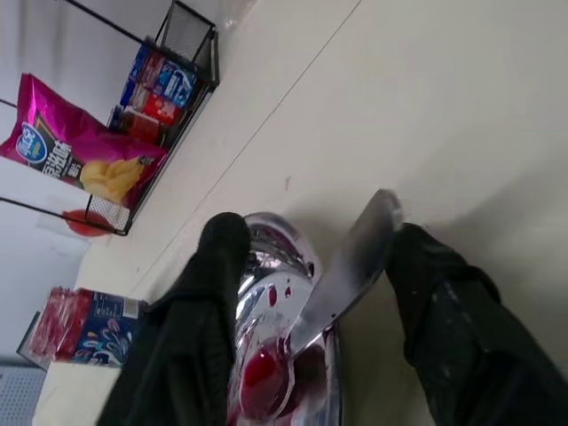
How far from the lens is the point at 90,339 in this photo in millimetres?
267

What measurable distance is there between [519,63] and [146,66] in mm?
386

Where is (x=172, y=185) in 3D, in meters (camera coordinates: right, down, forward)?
(-0.126, -0.034, 0.412)

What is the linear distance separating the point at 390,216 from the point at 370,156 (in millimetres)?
73

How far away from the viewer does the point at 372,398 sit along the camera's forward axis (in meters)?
0.102

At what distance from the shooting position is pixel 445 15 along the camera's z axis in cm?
13.6

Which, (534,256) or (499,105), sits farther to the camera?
(499,105)

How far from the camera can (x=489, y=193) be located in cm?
9.7

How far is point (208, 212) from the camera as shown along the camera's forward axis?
0.929ft

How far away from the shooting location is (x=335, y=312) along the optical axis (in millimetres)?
94

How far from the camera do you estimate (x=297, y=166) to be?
0.627 ft

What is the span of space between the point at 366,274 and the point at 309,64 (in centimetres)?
17.9

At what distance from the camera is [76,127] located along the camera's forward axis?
1.438 ft

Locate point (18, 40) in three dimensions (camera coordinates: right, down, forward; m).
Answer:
(-0.391, -0.260, 0.518)

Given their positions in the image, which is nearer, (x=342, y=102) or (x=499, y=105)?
(x=499, y=105)

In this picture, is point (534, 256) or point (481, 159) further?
point (481, 159)

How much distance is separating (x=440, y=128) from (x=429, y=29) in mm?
51

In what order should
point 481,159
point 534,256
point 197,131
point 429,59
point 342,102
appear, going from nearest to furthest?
point 534,256
point 481,159
point 429,59
point 342,102
point 197,131

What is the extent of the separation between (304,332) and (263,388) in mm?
34

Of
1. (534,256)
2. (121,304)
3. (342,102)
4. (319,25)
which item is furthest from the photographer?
(121,304)

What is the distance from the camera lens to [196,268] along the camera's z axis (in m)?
0.080

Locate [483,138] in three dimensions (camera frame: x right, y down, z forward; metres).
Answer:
(0.061, -0.023, 0.105)

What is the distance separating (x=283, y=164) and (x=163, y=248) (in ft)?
0.652
